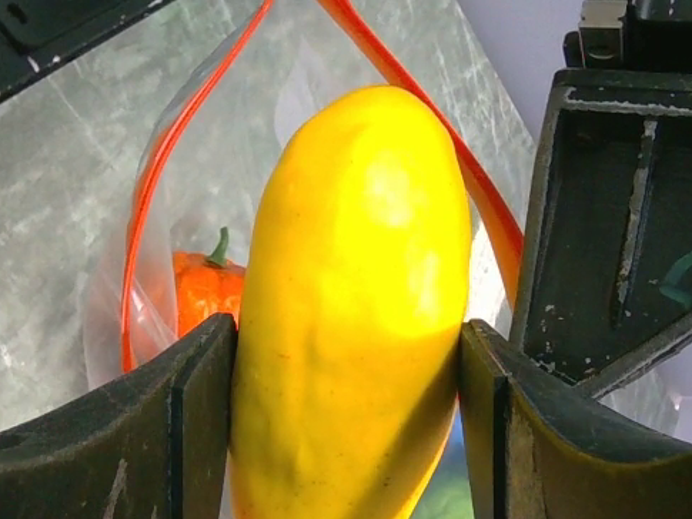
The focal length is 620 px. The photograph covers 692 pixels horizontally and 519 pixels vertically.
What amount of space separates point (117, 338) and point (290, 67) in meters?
0.220

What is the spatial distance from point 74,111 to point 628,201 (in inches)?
11.88

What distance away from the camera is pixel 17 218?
32.2 centimetres

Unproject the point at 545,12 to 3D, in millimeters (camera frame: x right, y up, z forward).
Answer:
(180, 223, 547)

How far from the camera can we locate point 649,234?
5.65 inches

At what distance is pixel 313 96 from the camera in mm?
451

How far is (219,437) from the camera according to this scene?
13.0cm

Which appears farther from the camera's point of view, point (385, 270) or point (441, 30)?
point (441, 30)

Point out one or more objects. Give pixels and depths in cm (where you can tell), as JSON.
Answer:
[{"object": "clear zip-top bag", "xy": [189, 203]}, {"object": "yellow toy fruit", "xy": [351, 331], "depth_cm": 12.4}]

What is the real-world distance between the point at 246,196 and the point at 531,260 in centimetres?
28.0

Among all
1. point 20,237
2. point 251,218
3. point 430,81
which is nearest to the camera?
point 20,237

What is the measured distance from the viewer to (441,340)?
0.130m

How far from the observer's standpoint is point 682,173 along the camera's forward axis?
5.57 inches

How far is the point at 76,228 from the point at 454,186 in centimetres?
26.2

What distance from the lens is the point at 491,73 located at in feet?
1.943

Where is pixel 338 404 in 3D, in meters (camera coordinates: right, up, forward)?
(-0.001, -0.029, 0.125)

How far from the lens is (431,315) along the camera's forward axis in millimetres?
128

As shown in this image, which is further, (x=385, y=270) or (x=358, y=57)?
(x=358, y=57)
